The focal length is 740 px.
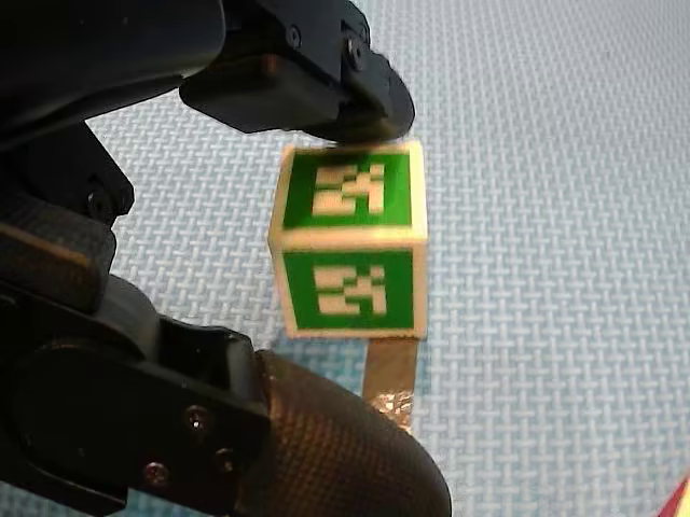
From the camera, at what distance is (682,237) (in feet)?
0.74

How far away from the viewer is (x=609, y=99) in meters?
0.28

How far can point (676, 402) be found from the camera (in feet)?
0.62

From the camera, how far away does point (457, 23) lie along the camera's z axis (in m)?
0.34

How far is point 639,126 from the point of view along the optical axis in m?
0.27

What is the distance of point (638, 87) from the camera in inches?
11.33

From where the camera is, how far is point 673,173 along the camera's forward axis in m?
0.25

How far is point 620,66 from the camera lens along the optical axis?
0.30m
